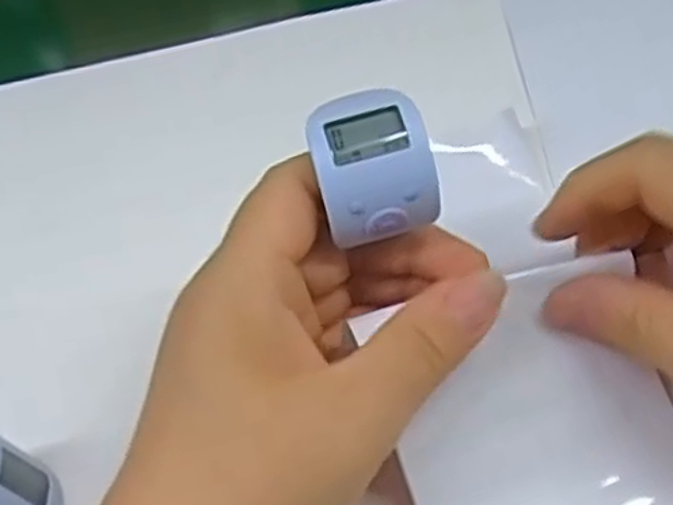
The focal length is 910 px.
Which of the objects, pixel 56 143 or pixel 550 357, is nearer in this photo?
pixel 550 357

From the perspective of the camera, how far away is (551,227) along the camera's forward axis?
0.854 feet

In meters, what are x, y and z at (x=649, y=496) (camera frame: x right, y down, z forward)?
(0.091, 0.071, 0.261)

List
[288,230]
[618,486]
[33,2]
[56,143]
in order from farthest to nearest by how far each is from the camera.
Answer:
[33,2], [56,143], [618,486], [288,230]

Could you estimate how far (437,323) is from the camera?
231mm

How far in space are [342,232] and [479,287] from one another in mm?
39

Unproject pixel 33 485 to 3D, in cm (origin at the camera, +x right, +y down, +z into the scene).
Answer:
(-9.1, 7.0, 27.9)

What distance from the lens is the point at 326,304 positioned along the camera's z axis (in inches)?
10.66

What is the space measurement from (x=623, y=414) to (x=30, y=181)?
0.269m

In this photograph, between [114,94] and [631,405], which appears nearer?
[631,405]

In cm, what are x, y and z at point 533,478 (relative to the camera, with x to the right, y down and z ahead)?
(5.7, 6.6, 26.2)

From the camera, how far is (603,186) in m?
0.243

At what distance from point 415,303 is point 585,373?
6.7 centimetres

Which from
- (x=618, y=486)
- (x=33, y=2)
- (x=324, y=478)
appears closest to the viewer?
(x=324, y=478)

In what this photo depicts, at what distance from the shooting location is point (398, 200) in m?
0.240

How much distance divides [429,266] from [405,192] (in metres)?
0.033

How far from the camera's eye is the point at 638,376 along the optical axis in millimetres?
266

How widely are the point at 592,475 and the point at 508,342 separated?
0.150 feet

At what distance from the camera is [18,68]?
1.473 meters

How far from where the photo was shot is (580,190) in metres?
0.248

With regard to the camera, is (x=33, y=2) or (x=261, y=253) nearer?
(x=261, y=253)

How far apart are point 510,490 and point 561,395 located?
0.031m

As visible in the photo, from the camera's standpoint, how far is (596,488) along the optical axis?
0.262 meters
